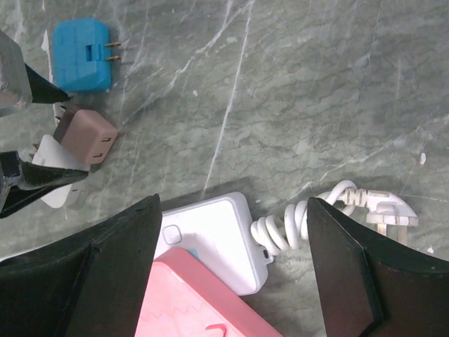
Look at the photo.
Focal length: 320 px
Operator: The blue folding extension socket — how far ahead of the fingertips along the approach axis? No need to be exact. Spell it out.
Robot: nineteen centimetres
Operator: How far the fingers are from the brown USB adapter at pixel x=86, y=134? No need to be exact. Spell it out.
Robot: twenty centimetres
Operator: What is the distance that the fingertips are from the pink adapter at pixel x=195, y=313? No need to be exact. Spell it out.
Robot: twelve centimetres
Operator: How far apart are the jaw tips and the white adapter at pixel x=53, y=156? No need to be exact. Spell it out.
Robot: twenty-five centimetres
